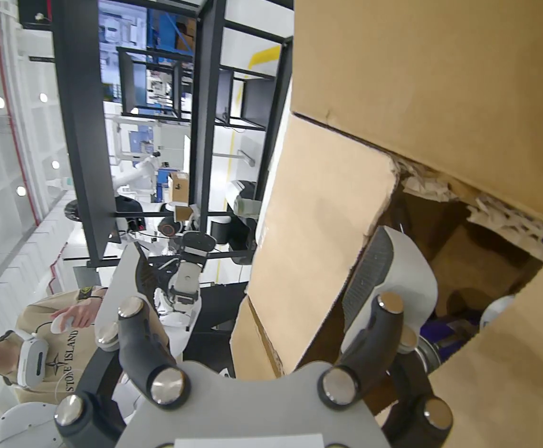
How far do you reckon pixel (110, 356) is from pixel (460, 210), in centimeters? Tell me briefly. The distance is about 27.9 cm.
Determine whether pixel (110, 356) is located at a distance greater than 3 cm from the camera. yes
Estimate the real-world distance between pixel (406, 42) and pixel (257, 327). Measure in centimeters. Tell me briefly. About 28.2 cm apart.
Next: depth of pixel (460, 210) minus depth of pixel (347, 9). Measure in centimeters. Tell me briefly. By about 10.6 cm.
